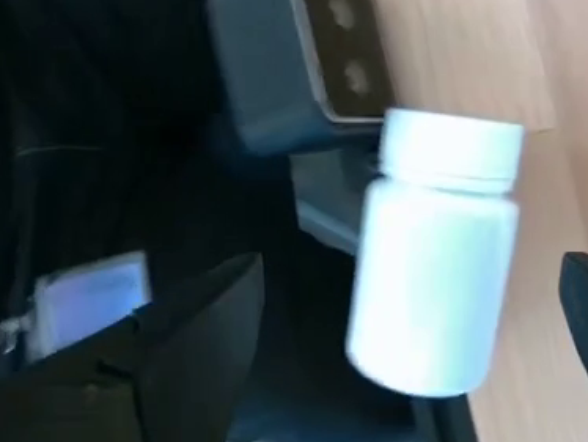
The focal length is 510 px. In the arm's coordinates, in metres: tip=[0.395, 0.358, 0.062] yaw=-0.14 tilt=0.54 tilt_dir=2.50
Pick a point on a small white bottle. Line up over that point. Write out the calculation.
Small white bottle: pixel (441, 219)
Where the gripper would land: (467, 233)
Offset right in the picture ≈ 0.006 m, after correcting for the viewing angle (in raw pixels, the point is left of the landing spot)
Offset up in the picture ≈ 0.011 m
Picture right, in the arm's axes = (cos(yaw), sin(yaw)) = (cos(-0.14), sin(-0.14)) = (0.990, -0.140)
Picture up, in the arm's axes = (-sin(yaw), cos(yaw)) = (0.140, 0.990)
Move = offset right × picture right + offset up × picture up = 0.006 × (0.990, -0.140) + 0.011 × (0.140, 0.990) = (0.007, 0.010) m
New position = tip + move = (0.395, 0.358) + (0.007, 0.010) = (0.402, 0.368) m
Length of the move = √(0.007² + 0.010²) = 0.012 m
Lined up to begin with (within 0.02 m)? 0.012 < 0.02, so yes
